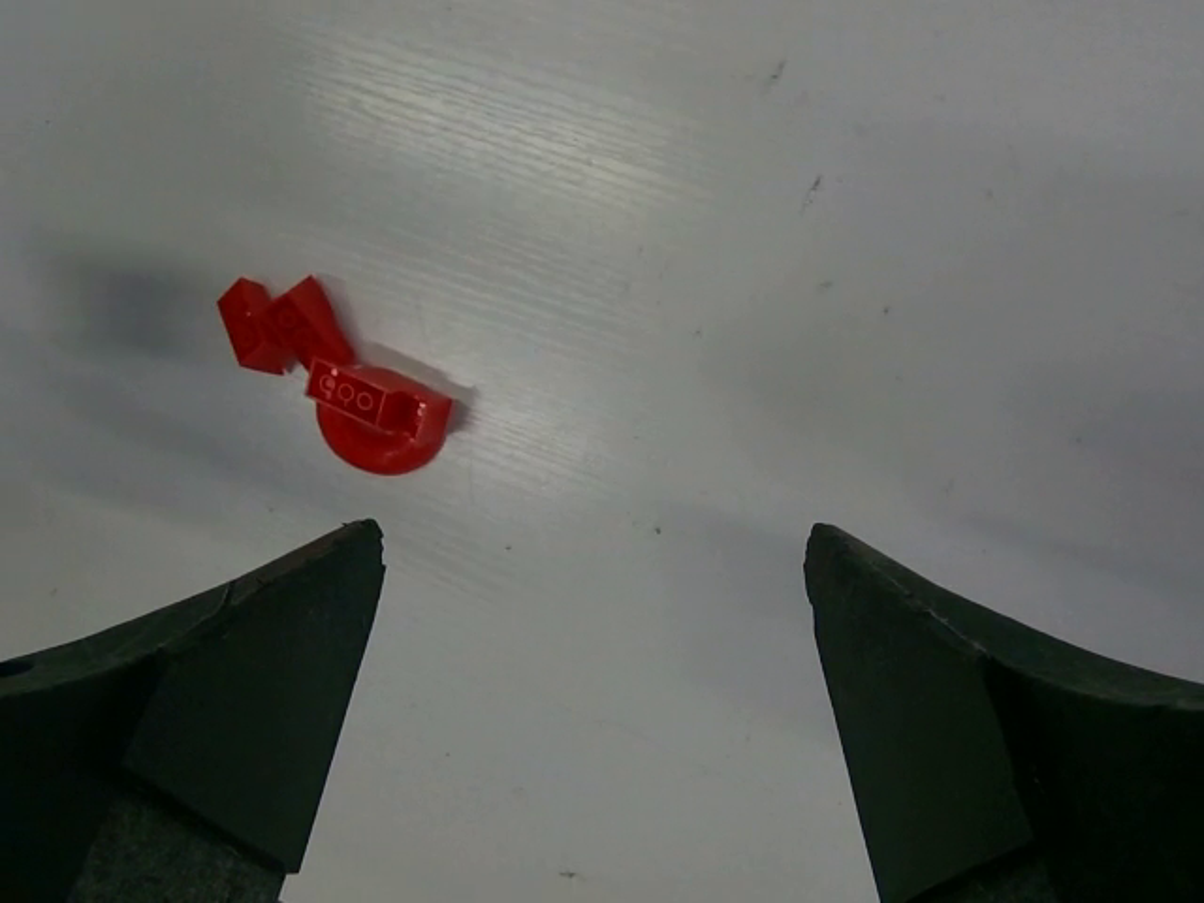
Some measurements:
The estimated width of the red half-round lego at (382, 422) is 2 inches.
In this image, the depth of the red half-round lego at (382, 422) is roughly 10 inches.
